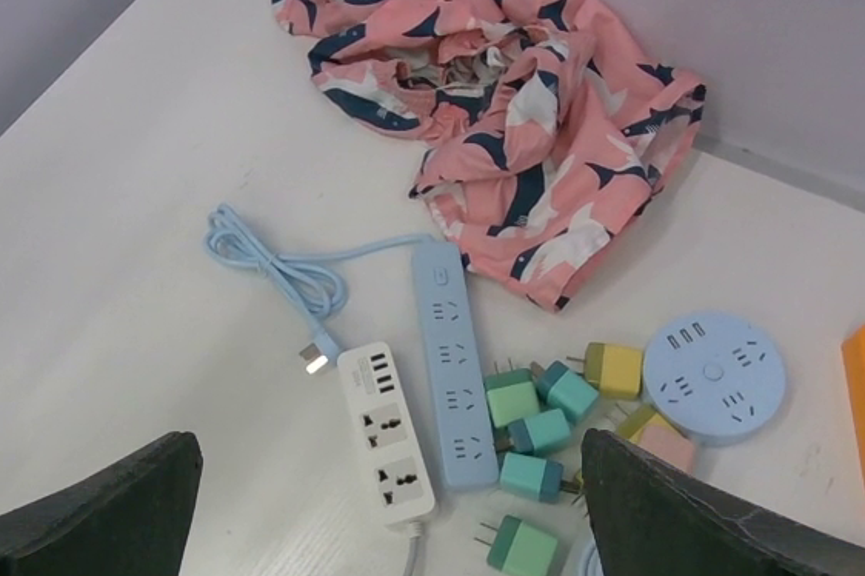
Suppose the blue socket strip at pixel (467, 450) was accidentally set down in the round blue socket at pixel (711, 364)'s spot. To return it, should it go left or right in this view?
left
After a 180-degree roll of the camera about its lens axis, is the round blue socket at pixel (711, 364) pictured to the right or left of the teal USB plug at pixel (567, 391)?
left
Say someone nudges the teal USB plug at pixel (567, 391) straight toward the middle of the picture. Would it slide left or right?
left
